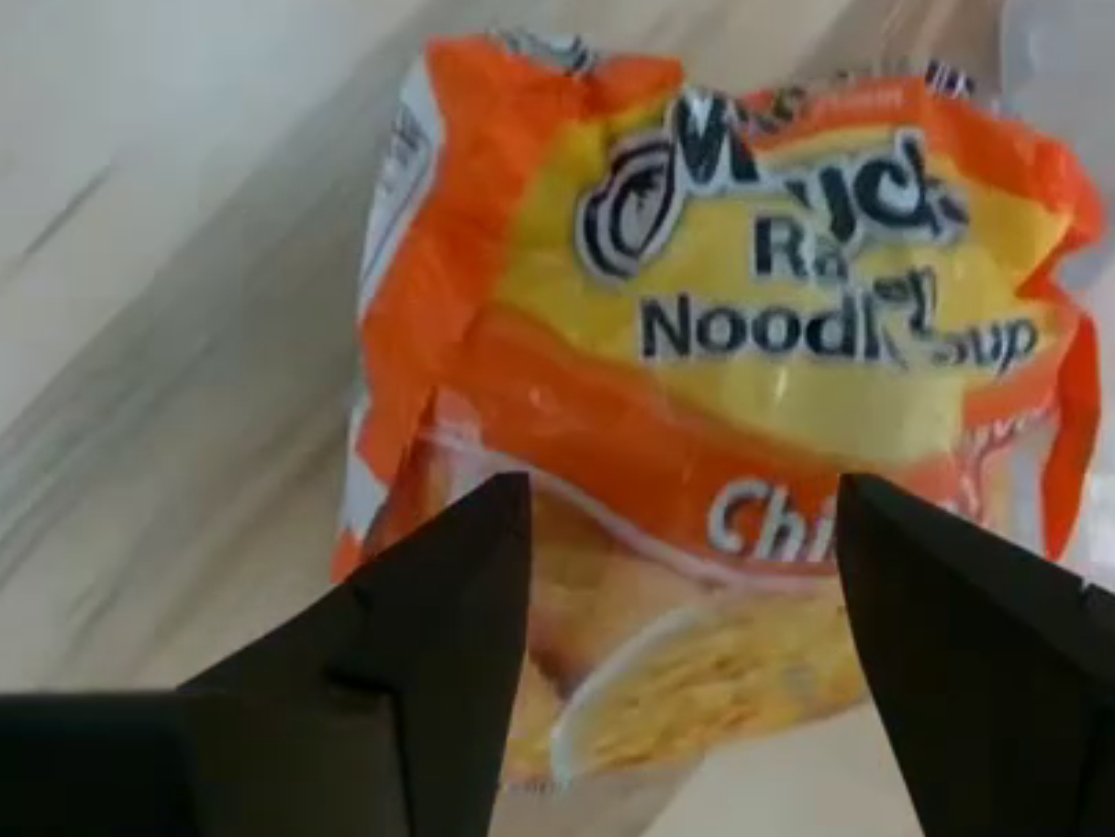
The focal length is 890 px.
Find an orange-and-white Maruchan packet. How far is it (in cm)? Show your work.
Position in the image: (714, 301)
Opposite edges: (683, 756), (756, 93)
Apparent size = √((756 - 683)² + (756 - 93)²) = 667 px
Physical size ≈ 8.6 cm
Depth = focal length · physical size / apparent size = 890 · 8.6 / 667 = 11.5 cm
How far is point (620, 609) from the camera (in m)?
0.109
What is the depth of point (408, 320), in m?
0.104
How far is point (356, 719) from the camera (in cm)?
5.2
